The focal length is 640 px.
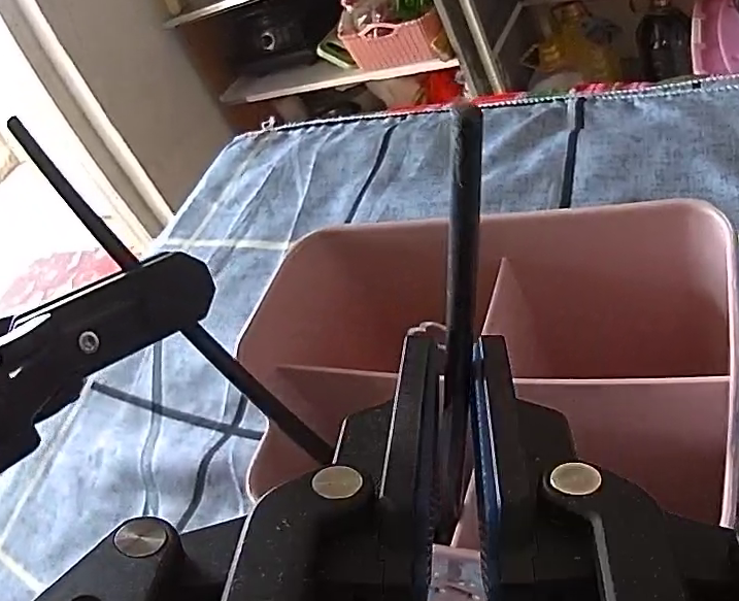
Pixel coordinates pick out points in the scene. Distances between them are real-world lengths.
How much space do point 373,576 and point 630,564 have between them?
3.0cm

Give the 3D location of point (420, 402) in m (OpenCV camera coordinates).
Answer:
(0.008, 0.016, 0.100)

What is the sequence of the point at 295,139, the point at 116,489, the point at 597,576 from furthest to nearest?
the point at 295,139, the point at 116,489, the point at 597,576

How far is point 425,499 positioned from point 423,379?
2.7 centimetres

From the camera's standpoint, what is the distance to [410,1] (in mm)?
1179

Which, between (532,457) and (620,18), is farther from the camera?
(620,18)

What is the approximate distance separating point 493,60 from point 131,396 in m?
1.051

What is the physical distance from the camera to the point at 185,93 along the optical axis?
1.497 m

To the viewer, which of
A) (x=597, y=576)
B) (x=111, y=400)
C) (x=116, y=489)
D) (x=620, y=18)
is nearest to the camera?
(x=597, y=576)

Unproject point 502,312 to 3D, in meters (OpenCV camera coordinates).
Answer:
(0.041, 0.004, 0.197)

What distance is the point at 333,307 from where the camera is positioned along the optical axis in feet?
0.749

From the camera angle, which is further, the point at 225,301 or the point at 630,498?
the point at 225,301

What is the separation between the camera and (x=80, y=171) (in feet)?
5.009

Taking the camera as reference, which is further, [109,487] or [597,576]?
[109,487]

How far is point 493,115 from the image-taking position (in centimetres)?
47.7

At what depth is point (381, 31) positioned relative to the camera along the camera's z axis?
120.7 cm

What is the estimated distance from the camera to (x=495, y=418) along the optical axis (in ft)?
0.311

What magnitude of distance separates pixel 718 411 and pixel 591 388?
35 millimetres

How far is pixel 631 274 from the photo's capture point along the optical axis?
0.596ft

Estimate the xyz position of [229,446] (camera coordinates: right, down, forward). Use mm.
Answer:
(-84, 88, 365)

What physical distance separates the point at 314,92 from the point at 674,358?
60.44 inches

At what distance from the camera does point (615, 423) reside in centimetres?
16.7

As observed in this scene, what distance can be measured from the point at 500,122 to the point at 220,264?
249 mm
